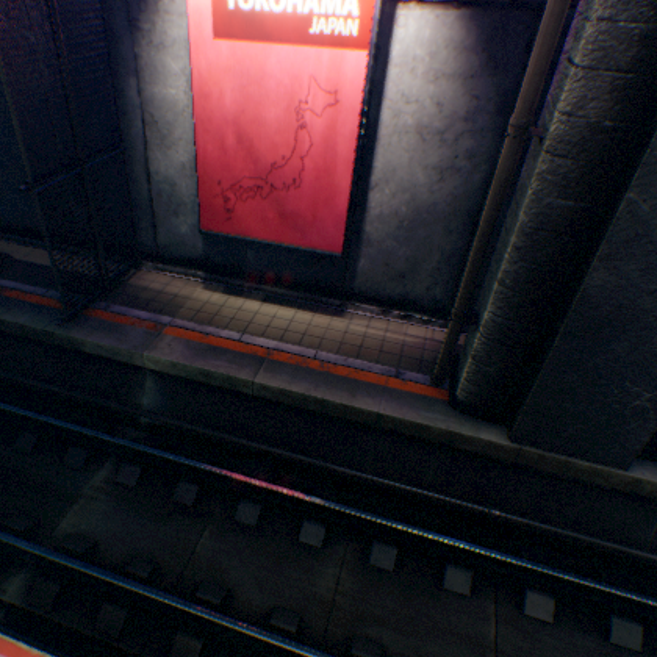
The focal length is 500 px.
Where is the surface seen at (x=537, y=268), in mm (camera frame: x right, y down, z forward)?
(2435, -683, 6418)

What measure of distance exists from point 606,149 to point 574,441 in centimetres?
372

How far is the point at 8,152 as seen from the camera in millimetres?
9896

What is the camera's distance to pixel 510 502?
7.68 m

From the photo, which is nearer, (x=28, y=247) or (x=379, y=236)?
(x=379, y=236)

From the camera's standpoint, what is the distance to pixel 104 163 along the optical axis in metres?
9.55

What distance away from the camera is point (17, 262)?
10.2 meters

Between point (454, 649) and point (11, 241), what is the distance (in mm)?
11735

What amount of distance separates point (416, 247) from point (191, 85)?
4.51 m

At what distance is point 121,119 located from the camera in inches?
356

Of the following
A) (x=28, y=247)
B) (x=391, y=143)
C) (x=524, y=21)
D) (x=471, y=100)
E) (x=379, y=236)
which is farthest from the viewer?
(x=28, y=247)

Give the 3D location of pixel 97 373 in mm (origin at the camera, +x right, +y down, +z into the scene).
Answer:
(-4211, 820, 8600)

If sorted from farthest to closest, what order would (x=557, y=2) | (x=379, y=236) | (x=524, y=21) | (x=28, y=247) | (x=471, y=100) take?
(x=28, y=247)
(x=379, y=236)
(x=471, y=100)
(x=524, y=21)
(x=557, y=2)

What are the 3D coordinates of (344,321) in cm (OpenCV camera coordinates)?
(25, -10, 954)

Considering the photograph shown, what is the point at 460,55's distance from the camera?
7507mm

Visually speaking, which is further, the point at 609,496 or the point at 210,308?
the point at 210,308

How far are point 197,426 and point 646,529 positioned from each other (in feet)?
22.2

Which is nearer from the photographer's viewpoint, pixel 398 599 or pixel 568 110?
pixel 568 110

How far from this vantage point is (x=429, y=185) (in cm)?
851

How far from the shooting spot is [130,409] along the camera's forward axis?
8.35 m

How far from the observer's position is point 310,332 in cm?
913

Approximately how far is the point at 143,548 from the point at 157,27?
8013 mm

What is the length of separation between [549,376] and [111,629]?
6.29 m
